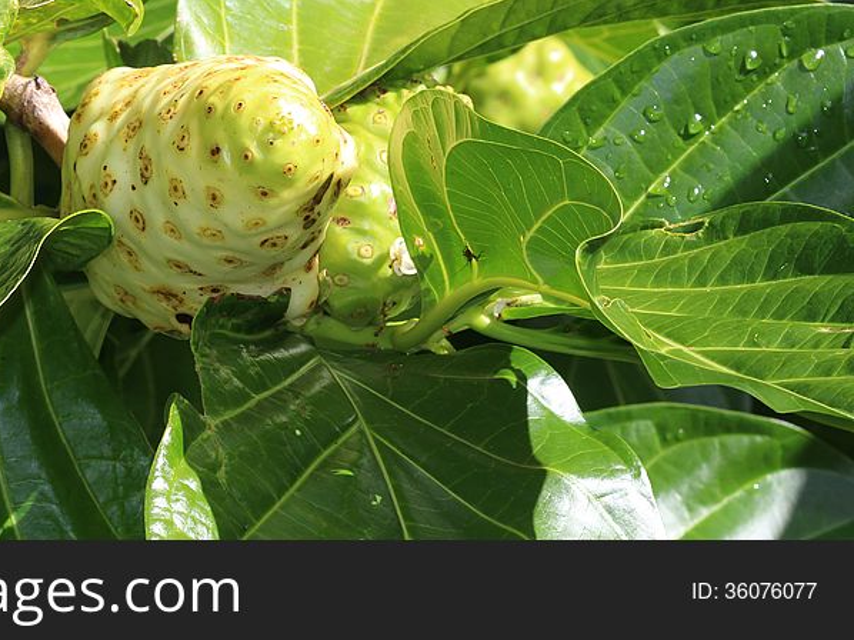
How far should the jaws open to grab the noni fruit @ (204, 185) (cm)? approx. 5.4 centimetres
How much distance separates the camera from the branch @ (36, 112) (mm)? approx. 521 millimetres
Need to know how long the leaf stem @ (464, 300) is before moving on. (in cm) approx. 4.7 centimetres
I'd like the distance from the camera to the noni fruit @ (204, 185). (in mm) approx. 456 millimetres
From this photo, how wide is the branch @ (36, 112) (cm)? approx. 1.3 centimetres
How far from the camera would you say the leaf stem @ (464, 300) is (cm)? approx. 49.8 centimetres
